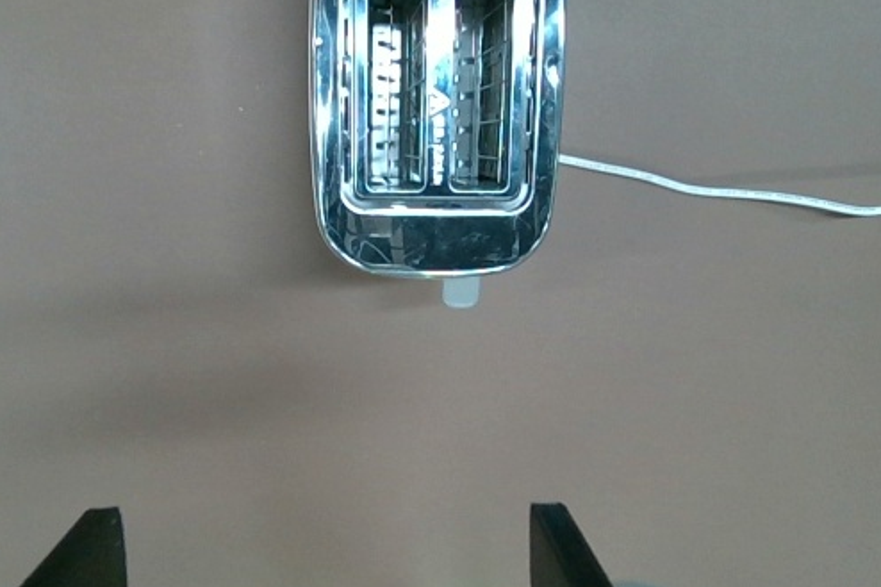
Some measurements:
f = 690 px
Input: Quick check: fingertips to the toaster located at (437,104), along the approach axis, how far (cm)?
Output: Roughly 27.3 cm.
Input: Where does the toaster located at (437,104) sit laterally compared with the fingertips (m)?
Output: Right 0.052 m.
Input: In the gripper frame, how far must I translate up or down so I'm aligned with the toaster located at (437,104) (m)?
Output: Up 0.128 m.
